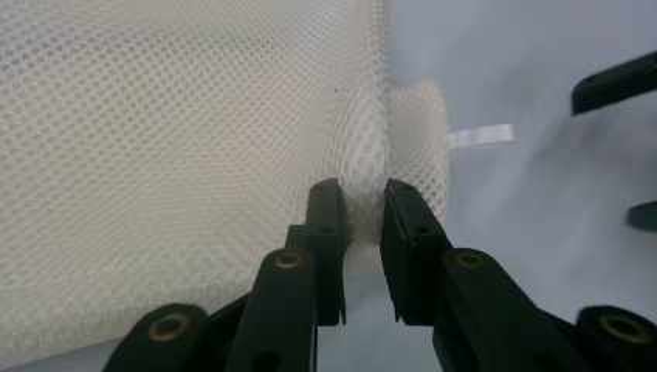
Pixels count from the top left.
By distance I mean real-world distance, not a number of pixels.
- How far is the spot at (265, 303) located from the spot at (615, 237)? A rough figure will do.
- Approximately 0.22 metres.
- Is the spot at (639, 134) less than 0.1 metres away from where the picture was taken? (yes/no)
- No.
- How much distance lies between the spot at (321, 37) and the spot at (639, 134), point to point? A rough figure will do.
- Approximately 0.22 metres.
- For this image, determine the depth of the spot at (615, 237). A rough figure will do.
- Approximately 0.20 metres.
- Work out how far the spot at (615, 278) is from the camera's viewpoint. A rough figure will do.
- Approximately 0.19 metres.
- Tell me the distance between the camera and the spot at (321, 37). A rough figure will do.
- Approximately 0.21 metres.
